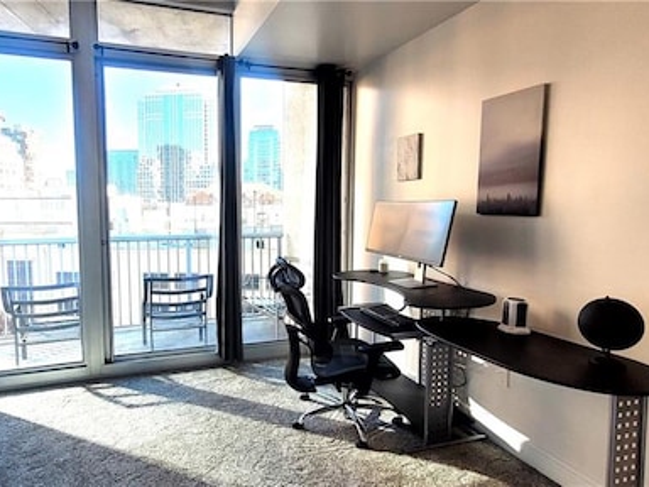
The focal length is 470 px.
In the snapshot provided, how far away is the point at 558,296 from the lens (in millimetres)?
2349

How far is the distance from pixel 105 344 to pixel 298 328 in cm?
167

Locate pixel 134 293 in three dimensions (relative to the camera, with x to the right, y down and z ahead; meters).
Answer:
(-1.71, 0.45, 3.97)

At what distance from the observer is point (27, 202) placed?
3055 millimetres

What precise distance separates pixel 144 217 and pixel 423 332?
7.31ft

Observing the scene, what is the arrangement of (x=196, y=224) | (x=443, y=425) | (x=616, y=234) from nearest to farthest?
(x=616, y=234) → (x=443, y=425) → (x=196, y=224)

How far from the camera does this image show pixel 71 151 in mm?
3038

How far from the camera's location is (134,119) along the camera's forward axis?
10.8 ft

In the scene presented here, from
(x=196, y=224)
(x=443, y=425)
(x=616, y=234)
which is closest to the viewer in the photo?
(x=616, y=234)

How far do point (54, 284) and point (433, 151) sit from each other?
9.36 ft

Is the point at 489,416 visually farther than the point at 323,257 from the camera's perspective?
No

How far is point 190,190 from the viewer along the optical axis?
3551mm

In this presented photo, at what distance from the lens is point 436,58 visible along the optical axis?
3063mm

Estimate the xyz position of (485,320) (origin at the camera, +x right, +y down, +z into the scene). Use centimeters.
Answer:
(83, 41, 263)

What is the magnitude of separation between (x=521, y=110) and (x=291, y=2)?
52.6 inches

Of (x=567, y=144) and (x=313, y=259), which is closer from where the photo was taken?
(x=567, y=144)

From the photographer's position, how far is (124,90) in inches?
127

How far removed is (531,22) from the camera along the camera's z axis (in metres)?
2.43

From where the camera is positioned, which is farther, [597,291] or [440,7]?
[440,7]

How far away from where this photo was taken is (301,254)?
13.5ft

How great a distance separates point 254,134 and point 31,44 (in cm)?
170

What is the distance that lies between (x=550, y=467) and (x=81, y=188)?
10.5ft

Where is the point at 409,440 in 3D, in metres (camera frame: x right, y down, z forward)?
(0.45, 1.08, 2.68)
